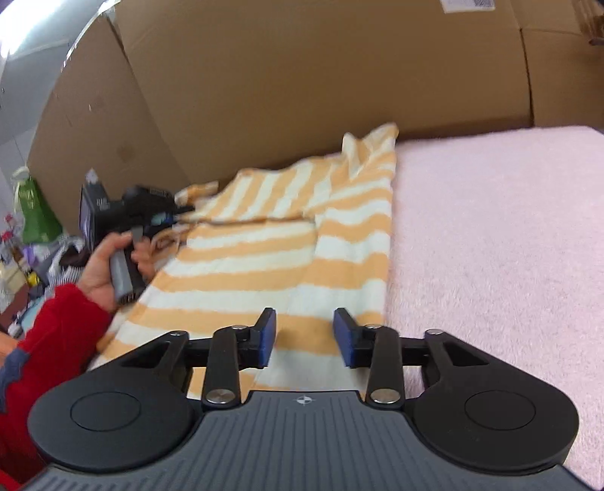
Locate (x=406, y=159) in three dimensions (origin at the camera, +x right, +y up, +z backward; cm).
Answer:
(13.5, 11.8, -34.9)

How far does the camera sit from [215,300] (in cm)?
26.2

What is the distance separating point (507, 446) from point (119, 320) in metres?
0.37

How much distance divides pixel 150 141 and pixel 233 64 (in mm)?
277

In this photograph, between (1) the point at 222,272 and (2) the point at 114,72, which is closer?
(1) the point at 222,272

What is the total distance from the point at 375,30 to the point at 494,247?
305 mm

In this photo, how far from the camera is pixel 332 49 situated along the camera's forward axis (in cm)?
31.3

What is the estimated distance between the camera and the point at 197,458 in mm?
37

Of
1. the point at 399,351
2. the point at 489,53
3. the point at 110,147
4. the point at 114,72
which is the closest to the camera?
the point at 399,351

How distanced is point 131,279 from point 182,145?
301 millimetres

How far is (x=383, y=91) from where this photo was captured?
33.6 cm

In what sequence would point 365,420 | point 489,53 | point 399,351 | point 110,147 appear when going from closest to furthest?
point 365,420 → point 399,351 → point 489,53 → point 110,147

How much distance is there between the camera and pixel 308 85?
35.8 centimetres

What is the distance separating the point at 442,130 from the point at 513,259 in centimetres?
26.3

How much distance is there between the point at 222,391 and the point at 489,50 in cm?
43.7

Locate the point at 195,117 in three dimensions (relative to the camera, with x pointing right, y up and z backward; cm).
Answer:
(-19.7, 23.1, -43.5)

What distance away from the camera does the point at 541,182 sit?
0.21 m

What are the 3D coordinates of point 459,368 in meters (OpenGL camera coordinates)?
(0.042, -0.033, -0.063)

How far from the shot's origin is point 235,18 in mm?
305

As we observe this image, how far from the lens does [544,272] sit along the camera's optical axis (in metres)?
0.14

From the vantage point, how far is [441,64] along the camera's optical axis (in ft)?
0.93

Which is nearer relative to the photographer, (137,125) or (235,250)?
(235,250)
